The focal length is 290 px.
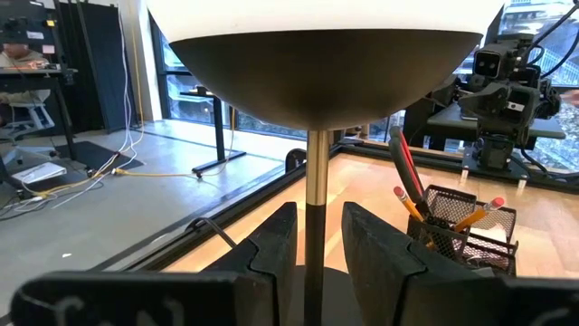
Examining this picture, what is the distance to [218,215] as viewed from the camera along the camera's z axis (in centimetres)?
46.5

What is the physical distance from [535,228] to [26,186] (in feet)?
9.919

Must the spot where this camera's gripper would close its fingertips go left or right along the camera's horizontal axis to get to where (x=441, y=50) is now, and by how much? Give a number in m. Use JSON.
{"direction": "right", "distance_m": 0.031}

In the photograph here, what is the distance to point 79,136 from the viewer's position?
3.632m

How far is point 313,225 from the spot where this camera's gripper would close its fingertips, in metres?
0.006

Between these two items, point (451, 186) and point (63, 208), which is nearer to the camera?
point (451, 186)

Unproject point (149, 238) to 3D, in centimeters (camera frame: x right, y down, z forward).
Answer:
(-86.2, 43.9, 176.5)

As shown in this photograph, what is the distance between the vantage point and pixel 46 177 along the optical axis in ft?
7.546

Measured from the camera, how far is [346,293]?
0.314 m

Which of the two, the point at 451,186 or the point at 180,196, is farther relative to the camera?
the point at 180,196

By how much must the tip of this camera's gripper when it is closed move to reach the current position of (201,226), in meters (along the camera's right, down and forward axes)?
(-0.143, 0.070, 0.319)

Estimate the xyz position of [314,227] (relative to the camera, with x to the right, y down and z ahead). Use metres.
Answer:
(0.009, 0.024, 0.113)

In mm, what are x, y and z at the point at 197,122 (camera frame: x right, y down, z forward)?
(-1360, -624, 4217)

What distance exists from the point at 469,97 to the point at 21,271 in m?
2.068

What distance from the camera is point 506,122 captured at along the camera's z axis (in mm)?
504

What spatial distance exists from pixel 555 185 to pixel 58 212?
2.610m

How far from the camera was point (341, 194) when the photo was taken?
0.578 meters

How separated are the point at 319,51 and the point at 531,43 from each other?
2.139 feet

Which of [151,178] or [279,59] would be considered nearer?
[279,59]

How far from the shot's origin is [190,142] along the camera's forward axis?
364.6cm

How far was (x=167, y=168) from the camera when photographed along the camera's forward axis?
2817mm

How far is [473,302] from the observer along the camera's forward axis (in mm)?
40

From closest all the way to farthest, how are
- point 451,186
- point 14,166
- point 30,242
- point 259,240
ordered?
1. point 259,240
2. point 451,186
3. point 30,242
4. point 14,166

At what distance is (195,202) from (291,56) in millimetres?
2280

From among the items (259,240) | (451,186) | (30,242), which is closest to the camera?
(259,240)

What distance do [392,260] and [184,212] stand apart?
2170mm

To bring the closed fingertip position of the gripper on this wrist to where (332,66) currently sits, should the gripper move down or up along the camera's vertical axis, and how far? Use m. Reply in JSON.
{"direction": "up", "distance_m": 0.045}
